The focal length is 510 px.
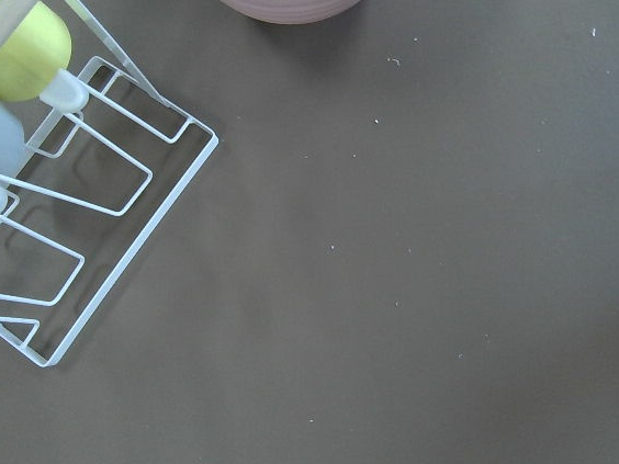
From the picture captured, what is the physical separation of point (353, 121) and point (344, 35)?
0.078 m

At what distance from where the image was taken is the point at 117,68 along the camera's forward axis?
441mm

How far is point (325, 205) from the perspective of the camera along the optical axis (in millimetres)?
413

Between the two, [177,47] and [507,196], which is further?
[177,47]

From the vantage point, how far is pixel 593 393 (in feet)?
1.234

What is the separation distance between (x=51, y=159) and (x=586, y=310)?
0.448m

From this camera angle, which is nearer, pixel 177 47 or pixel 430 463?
pixel 430 463

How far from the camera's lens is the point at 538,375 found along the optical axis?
14.98 inches

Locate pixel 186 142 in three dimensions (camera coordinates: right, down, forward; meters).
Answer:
(-0.104, -0.076, 0.428)

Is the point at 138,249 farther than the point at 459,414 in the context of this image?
Yes

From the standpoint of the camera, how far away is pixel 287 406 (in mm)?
387

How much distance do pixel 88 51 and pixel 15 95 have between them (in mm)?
120

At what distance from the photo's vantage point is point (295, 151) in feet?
1.385

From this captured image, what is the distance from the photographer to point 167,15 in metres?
0.450

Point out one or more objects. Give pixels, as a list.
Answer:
- wire rack (76, 217)

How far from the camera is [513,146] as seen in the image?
41.2 centimetres

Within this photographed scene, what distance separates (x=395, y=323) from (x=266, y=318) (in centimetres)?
10.1

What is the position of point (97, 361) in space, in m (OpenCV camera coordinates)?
(-0.168, 0.102, 0.402)
